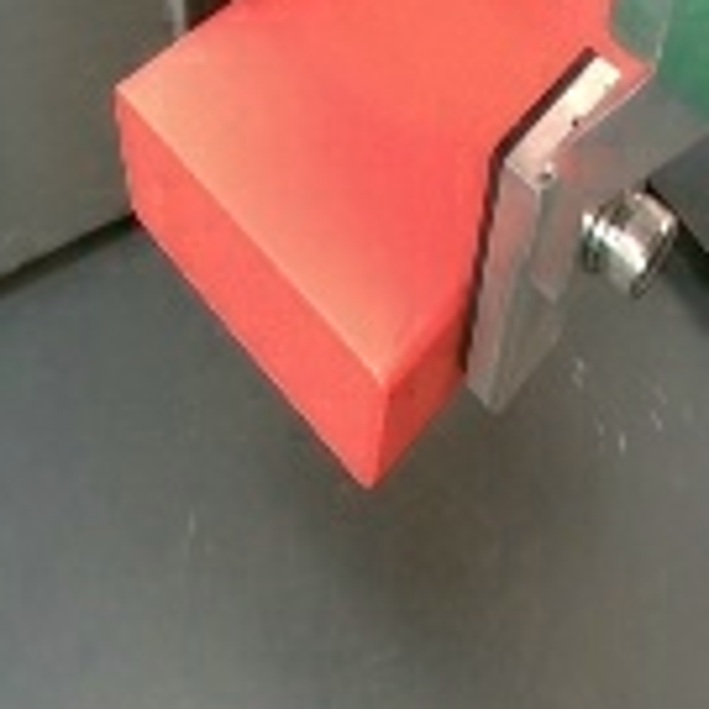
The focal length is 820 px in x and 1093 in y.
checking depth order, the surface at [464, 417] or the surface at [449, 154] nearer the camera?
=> The surface at [449, 154].
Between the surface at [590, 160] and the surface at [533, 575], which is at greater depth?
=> The surface at [533, 575].
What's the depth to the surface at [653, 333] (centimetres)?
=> 26.4 cm.
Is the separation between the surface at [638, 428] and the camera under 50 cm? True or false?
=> True.
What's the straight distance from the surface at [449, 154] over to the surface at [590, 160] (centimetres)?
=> 3.4 cm.
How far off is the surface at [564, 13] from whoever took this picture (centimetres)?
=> 15.9 cm.
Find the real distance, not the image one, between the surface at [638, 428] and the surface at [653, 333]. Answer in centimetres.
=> 2.9 cm.
